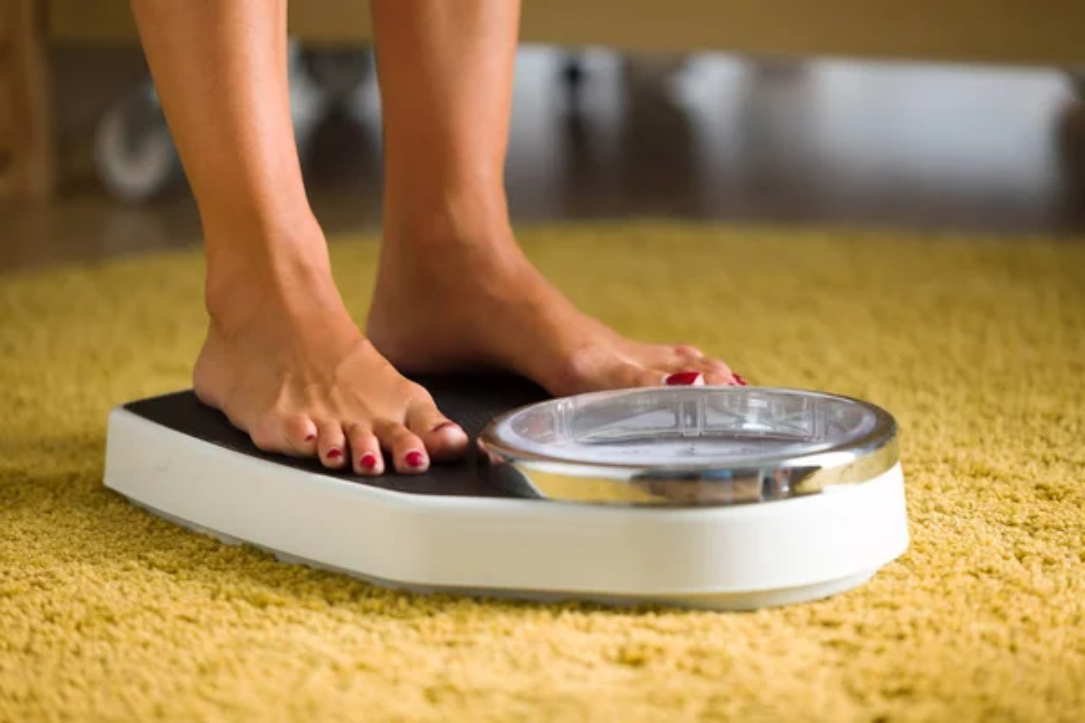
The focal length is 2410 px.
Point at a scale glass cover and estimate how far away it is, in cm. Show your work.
Location: (689, 445)
Endpoints: (483, 449), (896, 441)
Span in pixels = √((896 − 483)² + (449 − 441)²) = 413 px
Actual span ≈ 21.7 cm
Distance = focal length × actual span ÷ span in pixels = 2410 × 21.7 ÷ 413 = 126.6 cm
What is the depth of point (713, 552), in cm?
119.1
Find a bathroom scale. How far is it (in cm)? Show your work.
Location: (556, 496)
Endpoints: (105, 485), (903, 501)
Span in pixels = √((903 − 105)² + (501 − 485)²) = 798 px
Actual span ≈ 40.5 cm
Distance = focal length × actual span ÷ span in pixels = 2410 × 40.5 ÷ 798 = 122.3 cm
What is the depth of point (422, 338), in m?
1.519
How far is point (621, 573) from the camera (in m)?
1.198
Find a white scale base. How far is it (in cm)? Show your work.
Location: (512, 528)
Endpoints: (105, 485), (897, 555)
Span in pixels = √((897 − 105)² + (555 − 485)²) = 795 px
Actual span ≈ 40.1 cm
Distance = focal length × actual span ÷ span in pixels = 2410 × 40.1 ÷ 795 = 121.6 cm
